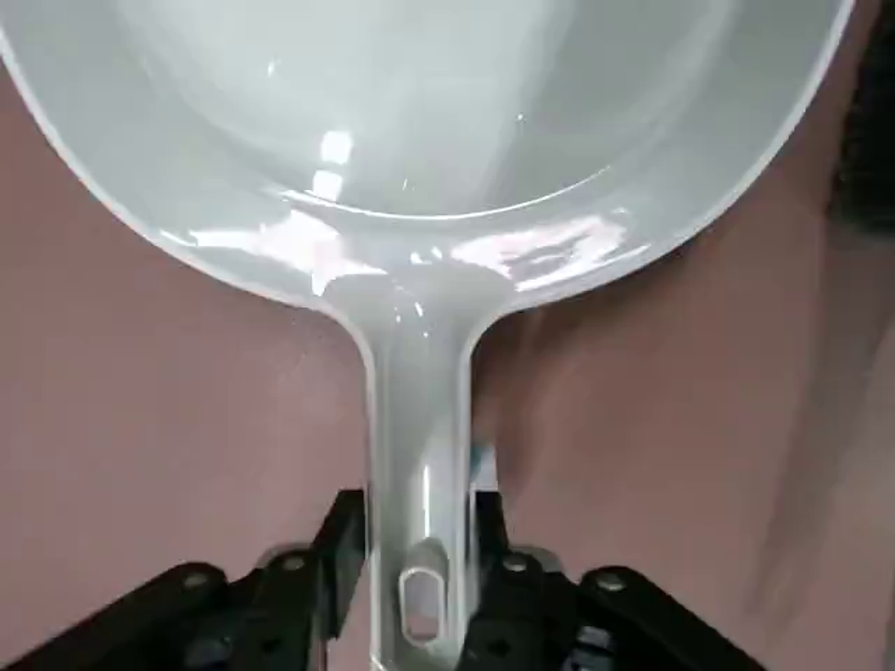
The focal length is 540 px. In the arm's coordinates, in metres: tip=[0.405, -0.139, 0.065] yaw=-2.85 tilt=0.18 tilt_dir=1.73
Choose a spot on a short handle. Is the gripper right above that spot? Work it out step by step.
Short handle: pixel (420, 462)
Spot straight below the gripper: (421, 519)
Offset right in the image: about 0.001 m
Offset up in the image: about 0.023 m
Image right, in the arm's axes = (cos(yaw), sin(yaw)) = (cos(-2.85), sin(-2.85)) = (-0.958, -0.287)
Image up, in the arm's axes = (-sin(yaw), cos(yaw)) = (0.287, -0.958)
Move = offset right * image right + offset up * image up = 0.001 * (-0.958, -0.287) + 0.023 * (0.287, -0.958) = (0.006, -0.022) m
Goal = tip + move = (0.405, -0.139) + (0.006, -0.022) = (0.411, -0.161) m
Length of the move = sqrt(0.006^2 + (-0.022)^2) = 0.023 m
Lined up (within 0.02 m)? 0.023 >= 0.02, so no
